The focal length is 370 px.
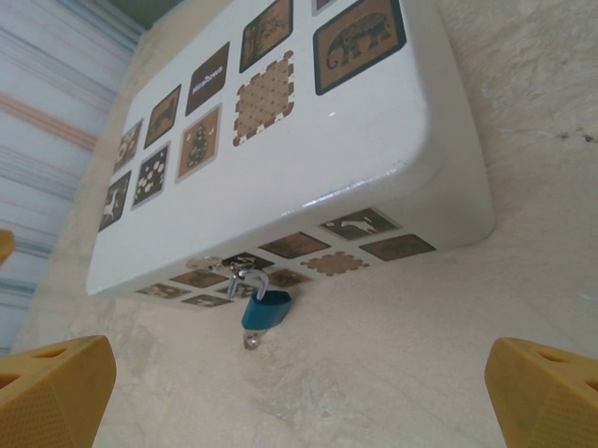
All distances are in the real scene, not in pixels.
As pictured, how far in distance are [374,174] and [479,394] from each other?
10.5 centimetres

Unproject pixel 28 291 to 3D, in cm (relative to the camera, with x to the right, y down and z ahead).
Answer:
(-49.0, 12.8, 66.6)

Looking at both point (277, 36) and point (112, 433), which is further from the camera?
point (112, 433)

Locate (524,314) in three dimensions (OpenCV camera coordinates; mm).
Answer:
(93, 38, 149)

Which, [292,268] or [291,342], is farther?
[291,342]

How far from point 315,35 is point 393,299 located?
132mm

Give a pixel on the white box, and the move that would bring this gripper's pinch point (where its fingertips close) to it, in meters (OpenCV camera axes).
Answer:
[309,177], offset (0.004, -0.050, 0.041)

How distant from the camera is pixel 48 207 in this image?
684mm

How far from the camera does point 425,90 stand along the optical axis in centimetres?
11.6

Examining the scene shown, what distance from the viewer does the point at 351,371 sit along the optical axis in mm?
191

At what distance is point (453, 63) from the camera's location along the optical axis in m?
0.18

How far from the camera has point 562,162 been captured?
6.25 inches

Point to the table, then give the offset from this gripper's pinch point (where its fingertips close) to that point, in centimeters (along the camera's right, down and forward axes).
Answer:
[420,372], offset (5.6, 3.6, 7.4)

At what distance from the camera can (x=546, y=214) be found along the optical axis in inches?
6.14

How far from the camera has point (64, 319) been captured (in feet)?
1.60

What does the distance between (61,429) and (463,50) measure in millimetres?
246

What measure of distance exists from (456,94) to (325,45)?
0.06 metres

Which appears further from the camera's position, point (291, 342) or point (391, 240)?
point (291, 342)

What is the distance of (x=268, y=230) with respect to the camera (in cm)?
14.8

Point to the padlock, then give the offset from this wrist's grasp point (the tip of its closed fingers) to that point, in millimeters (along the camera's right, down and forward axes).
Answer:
[266,311], offset (-18, 19, 124)
